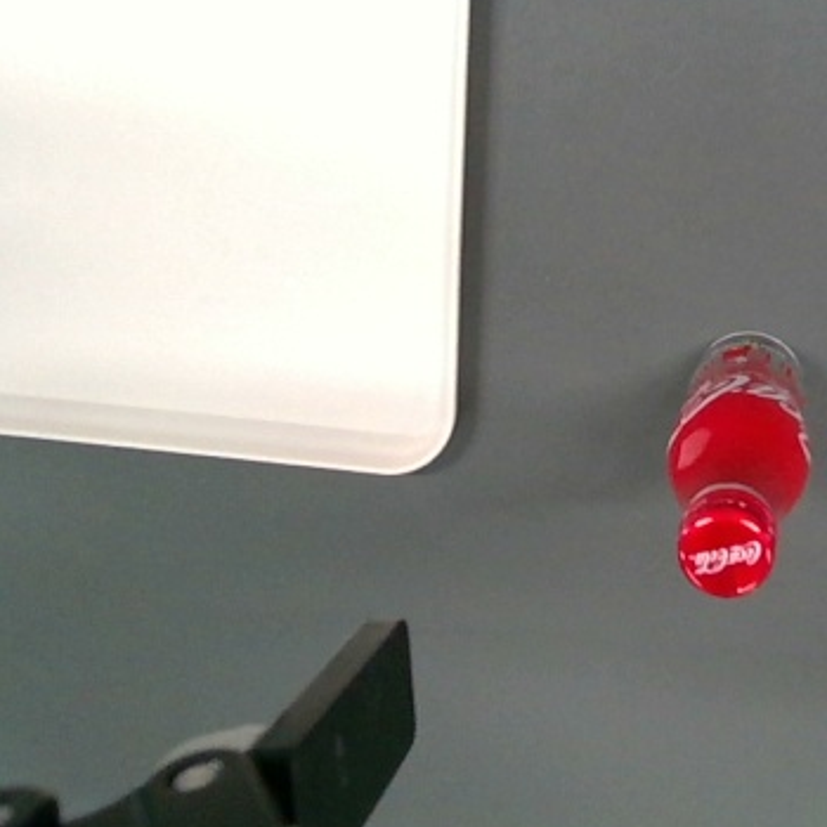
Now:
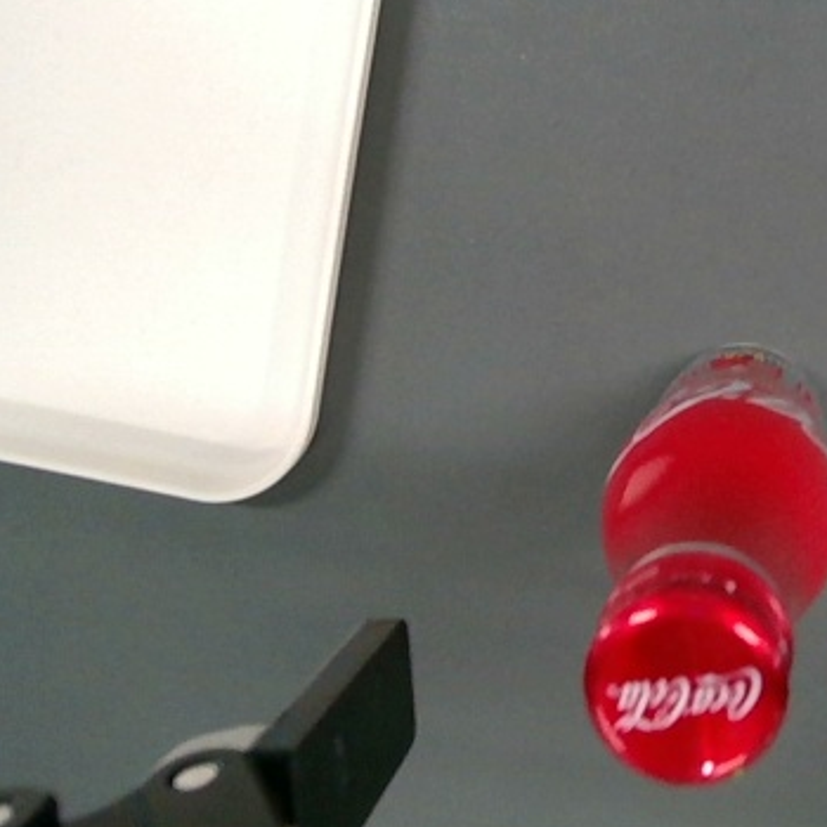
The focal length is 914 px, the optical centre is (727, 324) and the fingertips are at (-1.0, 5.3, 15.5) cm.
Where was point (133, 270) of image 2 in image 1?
[316, 322]
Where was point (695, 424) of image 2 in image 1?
[718, 409]
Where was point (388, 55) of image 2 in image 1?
[475, 155]
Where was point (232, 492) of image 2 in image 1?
[403, 467]
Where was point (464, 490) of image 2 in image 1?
[562, 449]
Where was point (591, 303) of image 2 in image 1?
[637, 314]
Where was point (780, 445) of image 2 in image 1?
[771, 419]
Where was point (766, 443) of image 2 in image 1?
[763, 419]
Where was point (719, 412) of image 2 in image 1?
[731, 400]
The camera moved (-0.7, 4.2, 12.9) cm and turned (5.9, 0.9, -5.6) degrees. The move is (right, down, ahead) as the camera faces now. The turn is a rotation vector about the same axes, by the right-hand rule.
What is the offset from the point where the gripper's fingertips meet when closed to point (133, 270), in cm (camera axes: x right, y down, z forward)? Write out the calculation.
Same point in image 1: (316, 322)
Lens distortion: small
Corrected for the turn = (316, 322) rotated by (-5.9, -0.9, 5.6) degrees = (295, 375)
Parallax in x = 295 - 133 = 162 px
Pixels from centre = 295 - 727 = -432 px
Depth = (focal length × move right - pixels from centre × move ahead) / parallax = (914 × (-0.7) - (-432) × 12.9) / 162 = (-639.8 - (-5572.8)) / 162 = 4933 / 162 = 30.5 cm
Right of the camera ≈ -20.1 cm
Down from the camera ≈ -1.8 cm
From the fingertips = (right, down, depth) - fingertips = (-20.1, -1.8, 30.5) - (-1.0, 5.3, 15.5) = (-19.1, -7.1, 15.0) cm
Between the fingers? no
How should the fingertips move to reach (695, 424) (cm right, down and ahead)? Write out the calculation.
Same point in image 1: (718, 409)
Lens distortion: small
Corrected for the turn = (718, 409) rotated by (-5.9, -0.9, 5.6) degrees = (690, 503)
Parallax in y = 503 - 424 = 79 px
Pixels from centre = 503 - 324 = 179 px
Depth = (focal length × move down - pixels from centre × move ahead) / parallax = (914 × 4.2 - 179 × 12.9) / 79 = (3838.8 - 2309.1) / 79 = 1529.7 / 79 = 19.4 cm
Right of the camera = (x - centre x) × depth / focal length = (695 - 727) × 19.4 / 914 = -0.7 cm
Down from the camera = (y - centre y) × depth / focal length = (424 - 324) × 19.4 / 914 = 2.1 cm
From the fingertips = (right, down, depth) - fingertips = (-0.7, 2.1, 19.4) - (-1.0, 5.3, 15.5) = (0.3, -3.2, 3.9) cm
Between the fingers? no
